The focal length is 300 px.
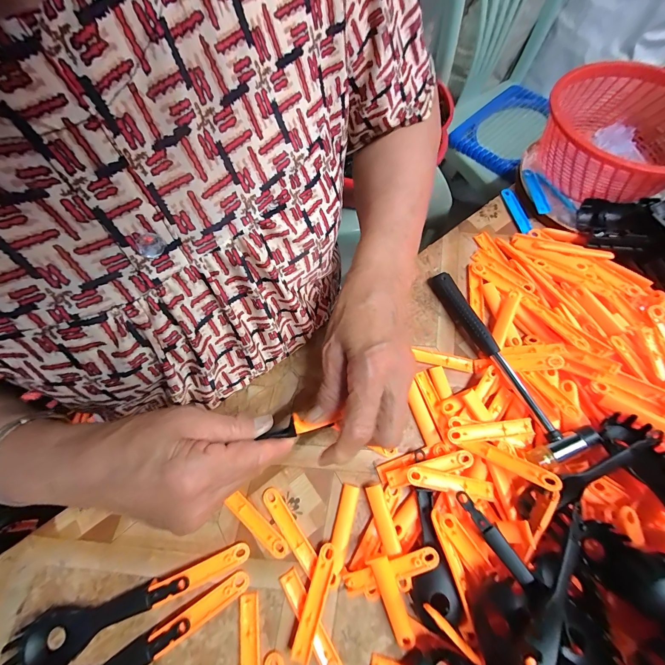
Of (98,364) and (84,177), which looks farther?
(98,364)

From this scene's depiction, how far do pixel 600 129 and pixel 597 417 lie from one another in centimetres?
37.4

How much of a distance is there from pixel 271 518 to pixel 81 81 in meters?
0.297

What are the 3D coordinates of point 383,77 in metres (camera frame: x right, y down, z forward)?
(0.039, -0.194, 0.230)

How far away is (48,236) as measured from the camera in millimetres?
138

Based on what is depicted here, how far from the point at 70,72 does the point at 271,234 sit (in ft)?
0.369

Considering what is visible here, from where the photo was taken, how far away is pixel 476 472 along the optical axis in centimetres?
26.4

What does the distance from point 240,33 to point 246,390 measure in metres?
0.257

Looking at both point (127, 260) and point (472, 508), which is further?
point (472, 508)

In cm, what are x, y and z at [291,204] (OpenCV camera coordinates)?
(-2.7, -8.5, 20.1)

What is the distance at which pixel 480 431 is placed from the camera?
10.49 inches

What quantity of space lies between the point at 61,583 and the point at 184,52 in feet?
1.246

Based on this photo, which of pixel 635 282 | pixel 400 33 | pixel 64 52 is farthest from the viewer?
pixel 635 282

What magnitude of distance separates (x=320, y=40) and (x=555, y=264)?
1.043 feet

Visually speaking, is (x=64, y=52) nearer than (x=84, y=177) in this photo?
Yes

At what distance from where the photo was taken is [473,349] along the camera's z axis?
0.319 metres

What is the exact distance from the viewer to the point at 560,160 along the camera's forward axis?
1.151 ft

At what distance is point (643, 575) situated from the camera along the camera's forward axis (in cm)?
19.5

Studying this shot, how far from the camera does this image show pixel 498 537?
22.5cm

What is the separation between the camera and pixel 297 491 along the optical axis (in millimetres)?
271

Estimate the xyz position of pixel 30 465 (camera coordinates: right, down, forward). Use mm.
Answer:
(-189, 83, 189)

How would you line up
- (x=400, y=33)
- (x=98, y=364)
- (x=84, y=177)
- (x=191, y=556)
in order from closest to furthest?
(x=84, y=177) < (x=98, y=364) < (x=400, y=33) < (x=191, y=556)

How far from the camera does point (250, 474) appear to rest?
197 mm
